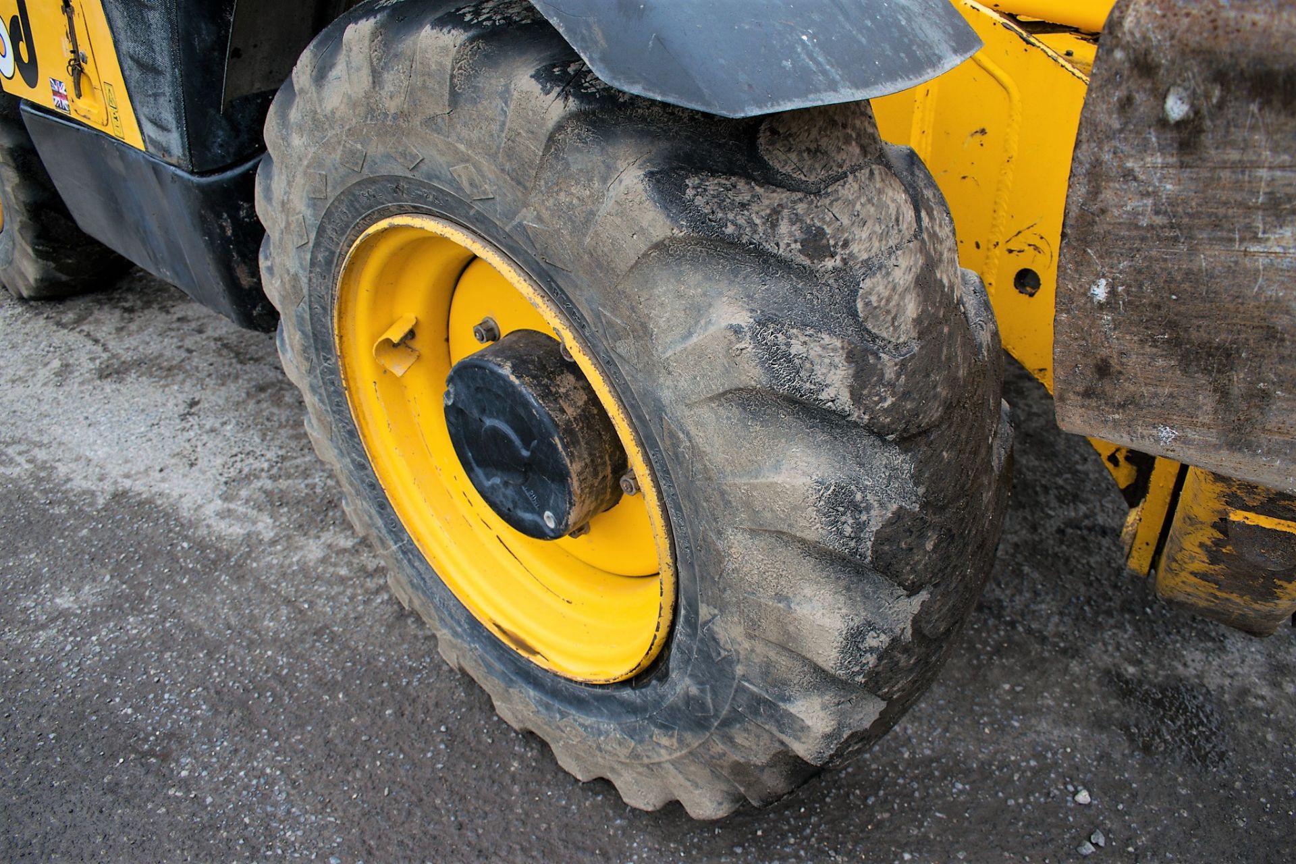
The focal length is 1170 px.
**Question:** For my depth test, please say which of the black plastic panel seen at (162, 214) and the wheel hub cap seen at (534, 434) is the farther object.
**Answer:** The black plastic panel is the more distant one.

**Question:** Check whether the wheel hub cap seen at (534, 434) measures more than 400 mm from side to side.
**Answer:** No

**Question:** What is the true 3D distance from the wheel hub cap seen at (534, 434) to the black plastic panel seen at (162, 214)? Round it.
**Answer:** Roughly 33 in.

